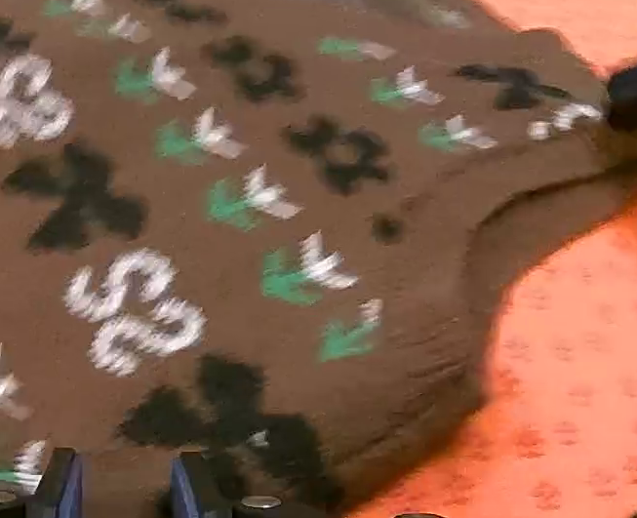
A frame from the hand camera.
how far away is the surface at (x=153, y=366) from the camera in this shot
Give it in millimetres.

Along the camera's viewing axis, the surface at (x=153, y=366) is 191 mm out.

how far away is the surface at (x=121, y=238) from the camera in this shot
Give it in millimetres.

Along the camera's viewing axis, the surface at (x=121, y=238) is 223 mm out.

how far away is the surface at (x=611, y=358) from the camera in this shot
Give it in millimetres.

Along the camera's viewing axis, the surface at (x=611, y=358) is 254 mm out.

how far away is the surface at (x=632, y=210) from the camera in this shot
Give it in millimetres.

Along the camera's viewing axis, the surface at (x=632, y=210) is 324 mm out.

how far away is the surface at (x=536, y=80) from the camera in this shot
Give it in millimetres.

Along the camera's viewing axis, the surface at (x=536, y=80) is 352 mm out.

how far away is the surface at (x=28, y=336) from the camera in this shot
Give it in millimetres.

Along the camera's viewing axis, the surface at (x=28, y=336) is 188 mm out.

